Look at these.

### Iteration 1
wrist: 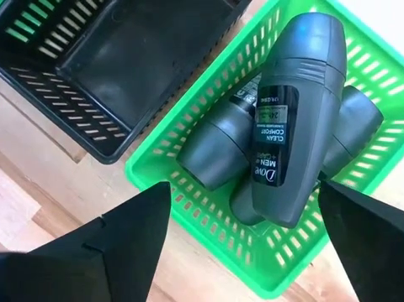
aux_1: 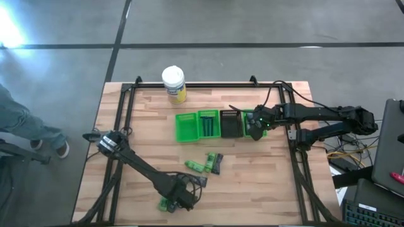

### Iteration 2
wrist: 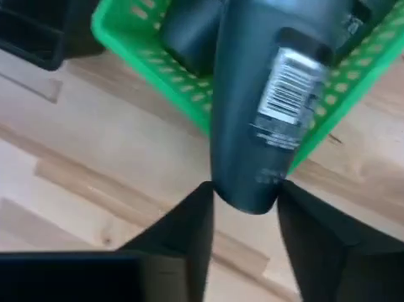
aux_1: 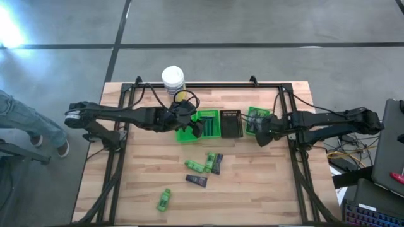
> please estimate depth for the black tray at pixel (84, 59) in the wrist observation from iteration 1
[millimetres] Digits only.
218
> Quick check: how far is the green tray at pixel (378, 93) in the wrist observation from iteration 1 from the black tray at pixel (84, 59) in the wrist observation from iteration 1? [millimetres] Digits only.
210
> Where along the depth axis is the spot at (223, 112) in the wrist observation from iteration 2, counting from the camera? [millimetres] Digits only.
90
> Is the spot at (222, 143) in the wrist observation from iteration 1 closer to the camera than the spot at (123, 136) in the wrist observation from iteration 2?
Yep.
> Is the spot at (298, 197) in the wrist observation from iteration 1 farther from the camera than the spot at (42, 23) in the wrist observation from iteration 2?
Nope.
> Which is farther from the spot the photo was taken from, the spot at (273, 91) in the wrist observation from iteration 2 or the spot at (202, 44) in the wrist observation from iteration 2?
spot at (202, 44) in the wrist observation from iteration 2
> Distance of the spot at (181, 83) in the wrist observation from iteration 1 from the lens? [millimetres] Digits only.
187
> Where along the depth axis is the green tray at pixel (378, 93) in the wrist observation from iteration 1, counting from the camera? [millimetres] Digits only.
160
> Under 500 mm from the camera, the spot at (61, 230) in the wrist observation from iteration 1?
Yep.
